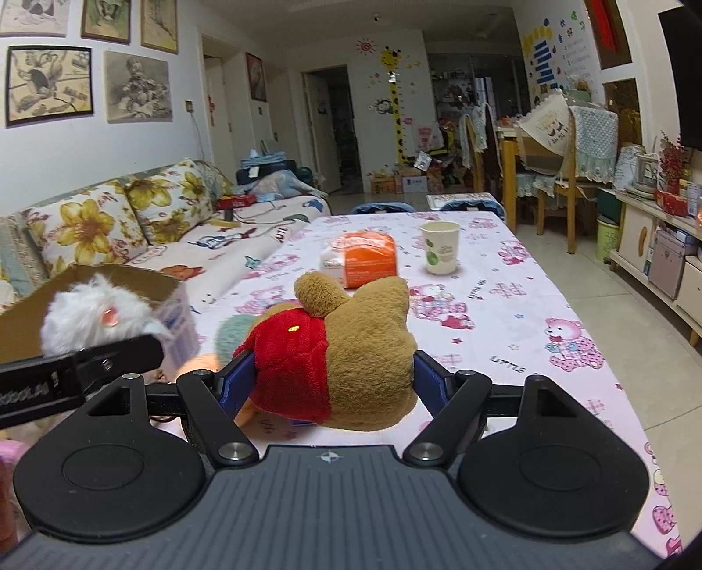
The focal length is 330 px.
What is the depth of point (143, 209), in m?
1.164
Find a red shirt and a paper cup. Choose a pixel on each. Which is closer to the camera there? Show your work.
Red shirt: at (294, 369), depth ≈ 11.2 cm
Paper cup: at (438, 247), depth ≈ 46.3 cm
Comparison: 11.2 < 46.3
Closer to the camera: red shirt
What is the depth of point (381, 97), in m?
3.363
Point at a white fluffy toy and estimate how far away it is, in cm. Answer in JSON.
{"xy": [96, 318], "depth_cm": 11.2}
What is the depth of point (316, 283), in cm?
12.9
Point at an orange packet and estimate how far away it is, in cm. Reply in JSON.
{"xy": [364, 258], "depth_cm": 45.5}
